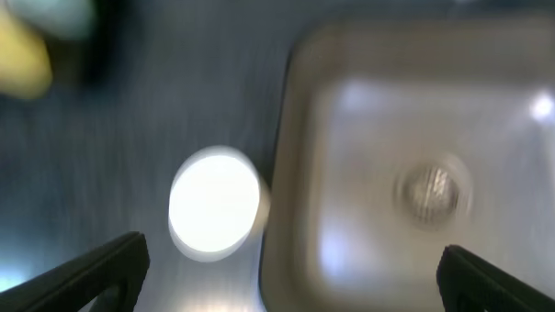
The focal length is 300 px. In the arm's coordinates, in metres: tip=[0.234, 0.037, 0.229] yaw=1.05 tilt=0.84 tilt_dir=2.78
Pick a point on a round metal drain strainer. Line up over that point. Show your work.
Round metal drain strainer: at (429, 189)
Where the gripper would land: (331, 256)
Offset right in the image ~ 0.111 m
Offset up in the image ~ 0.073 m
Image right, in the arm's axes = (cos(yaw), sin(yaw)) = (cos(1.05), sin(1.05)) = (0.498, 0.867)
Image up, in the arm's axes = (-sin(yaw), cos(yaw)) = (-0.867, 0.498)
Move = offset right * image right + offset up * image up = 0.111 * (0.498, 0.867) + 0.073 * (-0.867, 0.498) = (-0.008, 0.133) m
New position = tip + move = (0.234, 0.037) + (-0.008, 0.133) = (0.226, 0.170) m
Distance to move = sqrt((-0.008)**2 + 0.133**2) = 0.133 m
Already lined up (within 0.02 m)? 0.133 >= 0.02, so no
